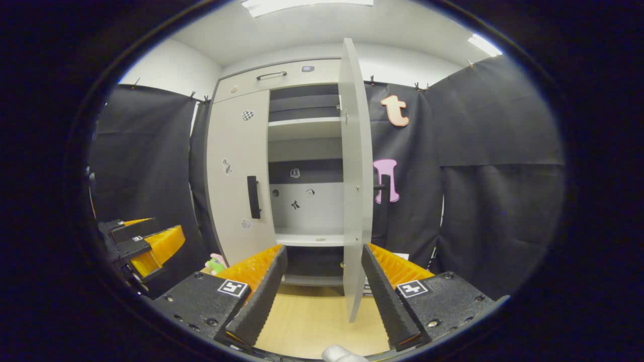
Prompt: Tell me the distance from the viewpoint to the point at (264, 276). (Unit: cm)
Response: It's 9.0 cm away.

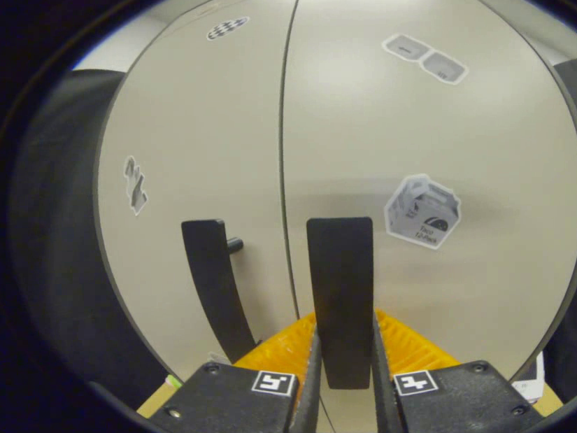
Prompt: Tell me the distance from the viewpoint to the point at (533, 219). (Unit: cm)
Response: It's 8.5 cm away.

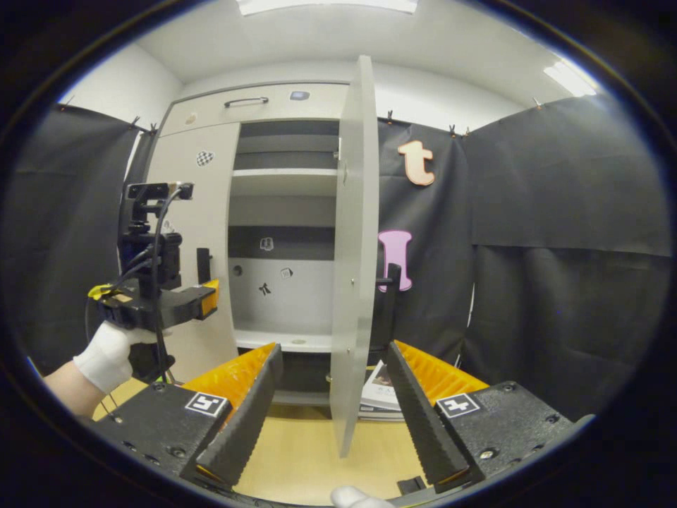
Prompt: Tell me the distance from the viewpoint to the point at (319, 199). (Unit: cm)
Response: It's 71.3 cm away.

